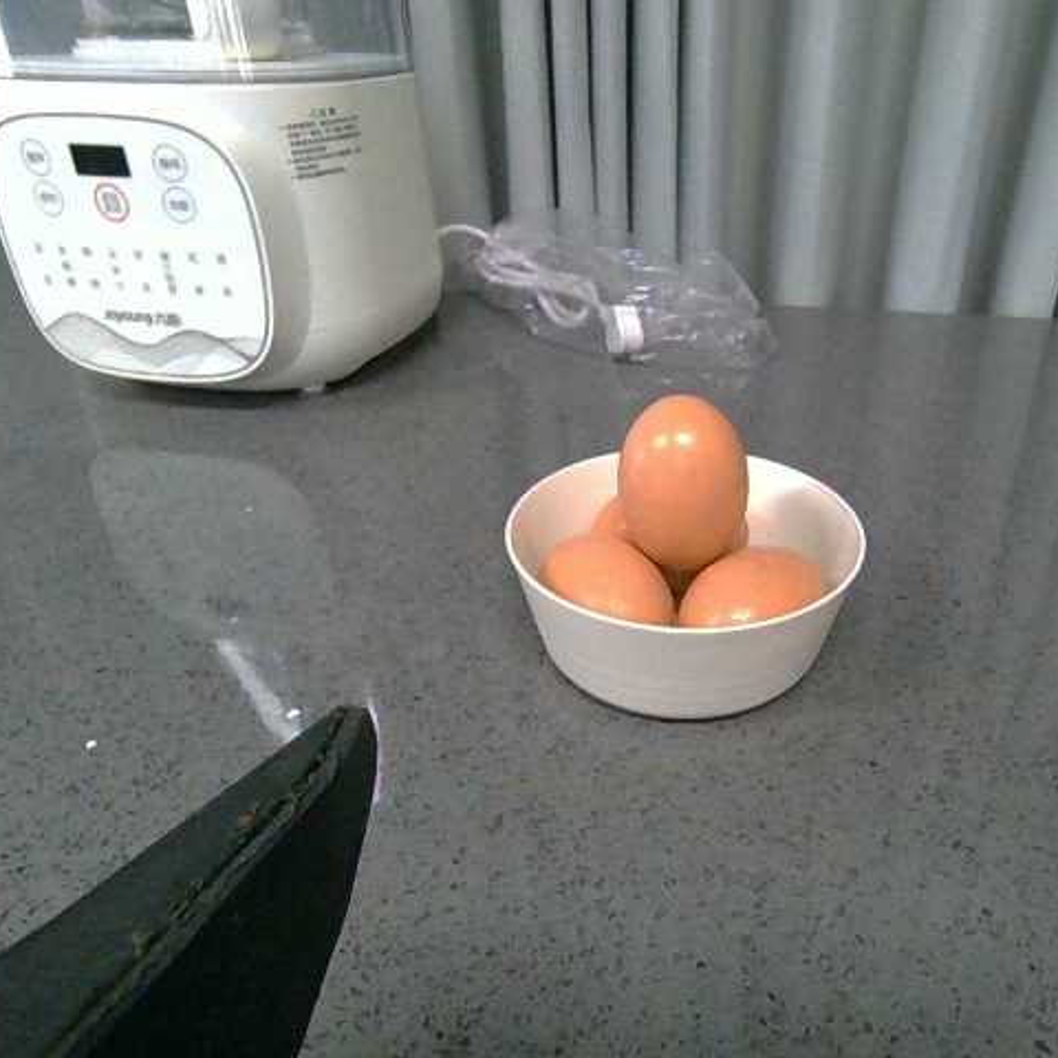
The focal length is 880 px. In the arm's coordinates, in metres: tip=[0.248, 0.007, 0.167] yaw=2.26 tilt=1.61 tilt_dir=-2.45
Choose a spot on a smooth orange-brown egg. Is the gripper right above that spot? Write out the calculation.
Smooth orange-brown egg: pixel (682, 483)
Where the gripper would land: below the image
Error right in the image ≈ 0.000 m
Error up in the image ≈ 0.172 m
Image right, in the arm's axes = (cos(yaw), sin(yaw)) = (cos(2.26), sin(2.26)) = (-0.636, 0.772)
Image up, in the arm's axes = (-sin(yaw), cos(yaw)) = (-0.772, -0.636)
Move = error right × image right + error up × image up = 0.000 × (-0.636, 0.772) + 0.172 × (-0.772, -0.636) = (-0.133, -0.109) m
Target = tip + move = (0.248, 0.007) + (-0.133, -0.109) = (0.115, -0.102) m
Length of the move = √((-0.133)² + (-0.109)²) = 0.172 m
Lined up (within 0.02 m)? 0.172 ≥ 0.02, so no
